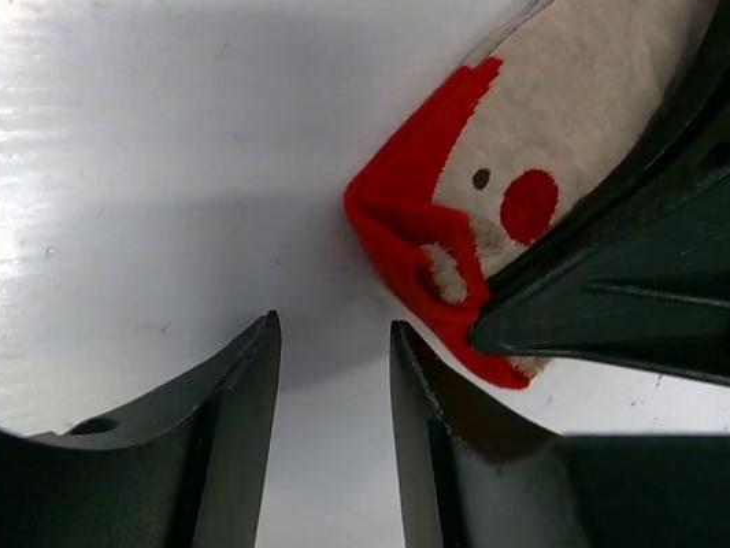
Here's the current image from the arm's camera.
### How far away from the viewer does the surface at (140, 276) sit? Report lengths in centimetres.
13.4 cm

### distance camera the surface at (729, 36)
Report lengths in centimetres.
14.1 cm

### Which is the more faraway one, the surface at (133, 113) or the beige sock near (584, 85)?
the beige sock near (584, 85)

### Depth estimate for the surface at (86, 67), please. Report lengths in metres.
0.113 m

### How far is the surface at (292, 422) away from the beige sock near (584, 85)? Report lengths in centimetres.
13.5 cm

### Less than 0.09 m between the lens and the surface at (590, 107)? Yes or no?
no

